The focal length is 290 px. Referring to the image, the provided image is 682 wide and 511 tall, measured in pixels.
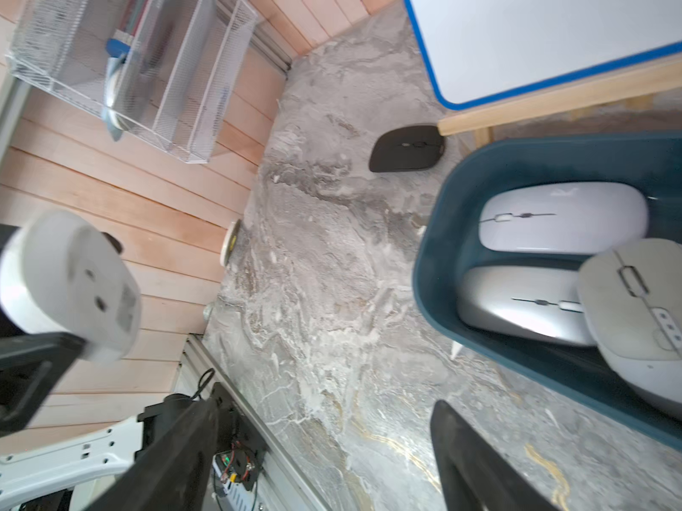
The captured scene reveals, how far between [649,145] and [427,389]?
253mm

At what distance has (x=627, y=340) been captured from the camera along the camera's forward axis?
0.189m

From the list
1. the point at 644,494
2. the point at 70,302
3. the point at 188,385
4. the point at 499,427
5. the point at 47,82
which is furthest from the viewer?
the point at 188,385

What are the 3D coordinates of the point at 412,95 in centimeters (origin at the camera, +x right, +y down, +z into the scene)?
(10.4, -22.1, 42.7)

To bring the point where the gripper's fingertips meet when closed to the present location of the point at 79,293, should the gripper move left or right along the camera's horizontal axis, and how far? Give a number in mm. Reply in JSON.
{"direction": "left", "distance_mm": 125}

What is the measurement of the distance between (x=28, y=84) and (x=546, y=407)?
84.6cm

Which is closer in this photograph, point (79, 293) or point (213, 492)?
point (79, 293)

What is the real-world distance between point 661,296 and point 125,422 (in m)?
0.567

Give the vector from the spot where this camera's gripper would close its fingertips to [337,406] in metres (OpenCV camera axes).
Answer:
(-0.001, 0.135, 0.283)

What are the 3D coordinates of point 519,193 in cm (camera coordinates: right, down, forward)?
(16.3, -5.4, 27.4)

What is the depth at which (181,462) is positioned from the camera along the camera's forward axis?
0.073m

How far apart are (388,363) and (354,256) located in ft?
0.483

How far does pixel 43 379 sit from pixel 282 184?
513 mm

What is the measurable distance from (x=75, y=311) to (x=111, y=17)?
0.647 m

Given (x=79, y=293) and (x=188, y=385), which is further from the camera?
(x=188, y=385)

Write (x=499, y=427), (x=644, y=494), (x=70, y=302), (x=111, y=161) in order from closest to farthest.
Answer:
(x=70, y=302) → (x=644, y=494) → (x=499, y=427) → (x=111, y=161)

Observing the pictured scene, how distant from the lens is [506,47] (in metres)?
0.221

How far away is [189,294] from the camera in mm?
722

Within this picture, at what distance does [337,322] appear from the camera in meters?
0.413

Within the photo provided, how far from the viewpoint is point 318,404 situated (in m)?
0.400

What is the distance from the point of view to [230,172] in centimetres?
73.0

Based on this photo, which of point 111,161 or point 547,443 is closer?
point 547,443

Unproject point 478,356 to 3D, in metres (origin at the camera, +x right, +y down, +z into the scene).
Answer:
(0.132, 0.091, 0.288)

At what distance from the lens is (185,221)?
2.242ft

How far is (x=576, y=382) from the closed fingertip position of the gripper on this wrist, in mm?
203

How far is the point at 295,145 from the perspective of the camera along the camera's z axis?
614 millimetres

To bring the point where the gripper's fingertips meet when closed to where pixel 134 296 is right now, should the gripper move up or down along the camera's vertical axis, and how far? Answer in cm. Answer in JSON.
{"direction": "up", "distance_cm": 2.4}
